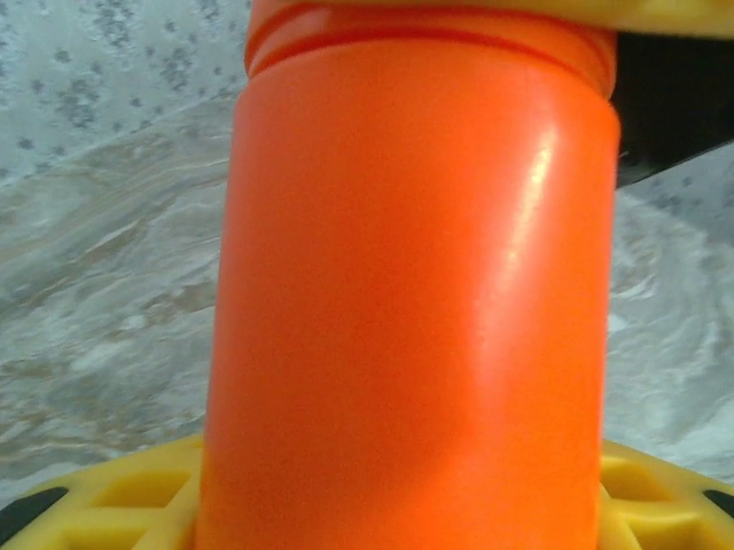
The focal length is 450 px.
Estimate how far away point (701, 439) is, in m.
0.348
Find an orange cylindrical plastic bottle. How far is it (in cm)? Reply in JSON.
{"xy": [406, 394], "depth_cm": 4.6}
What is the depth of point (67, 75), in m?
0.409
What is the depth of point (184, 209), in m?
0.413
